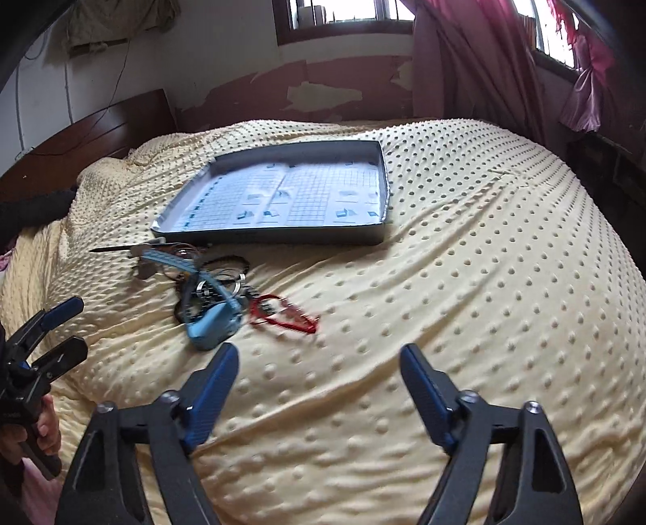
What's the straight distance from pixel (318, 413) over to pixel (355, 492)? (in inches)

2.6 in

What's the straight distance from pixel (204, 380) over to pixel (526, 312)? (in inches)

9.0 in

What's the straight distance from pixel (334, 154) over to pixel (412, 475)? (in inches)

18.7 in

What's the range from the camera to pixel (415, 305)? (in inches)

7.7 in

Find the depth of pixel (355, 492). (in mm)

116 mm

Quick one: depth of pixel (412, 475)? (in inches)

4.5 in

